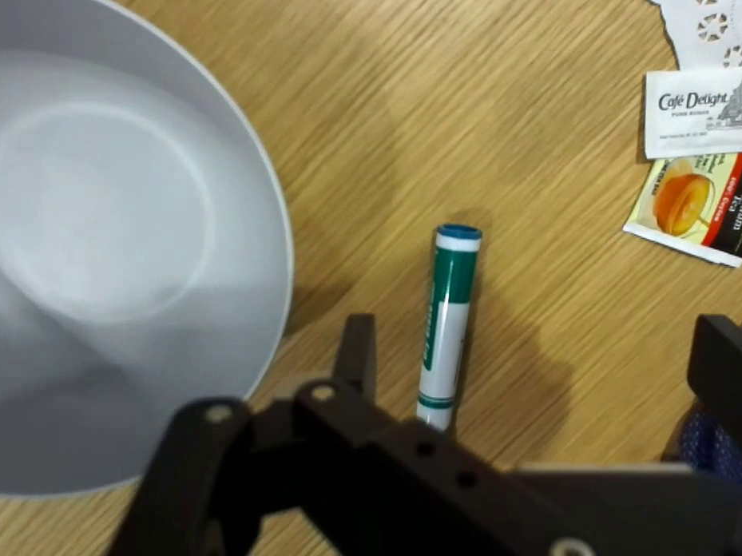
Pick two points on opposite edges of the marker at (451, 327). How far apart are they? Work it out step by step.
True size ≈ 1.7 cm
Endpoints: (427, 325), (465, 329)
Size in the image = √((465 - 427)² + (329 - 325)²) = 38 px
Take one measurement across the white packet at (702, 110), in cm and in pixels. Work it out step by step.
True size ≈ 3.6 cm
Endpoints: (700, 69), (705, 153)
Size in the image = √((705 - 700)² + (153 - 69)²) = 84 px
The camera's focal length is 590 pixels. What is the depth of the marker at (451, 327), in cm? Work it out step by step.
Depth = focal length · true size / size in the image = 590 · 1.7 / 38 = 26.4 cm
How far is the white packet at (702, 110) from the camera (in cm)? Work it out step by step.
Depth = focal length · true size / size in the image = 590 · 3.6 / 84 = 25.3 cm
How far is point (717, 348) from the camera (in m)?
0.145
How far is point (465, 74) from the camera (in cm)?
24.3
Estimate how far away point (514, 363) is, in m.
0.283
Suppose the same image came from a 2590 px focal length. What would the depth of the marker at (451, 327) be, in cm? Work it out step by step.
Depth = focal length · true size / size in the image = 2590 · 1.7 / 38 = 115.9 cm
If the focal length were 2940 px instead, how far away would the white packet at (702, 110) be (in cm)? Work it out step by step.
Depth = focal length · true size / size in the image = 2940 · 3.6 / 84 = 126.0 cm
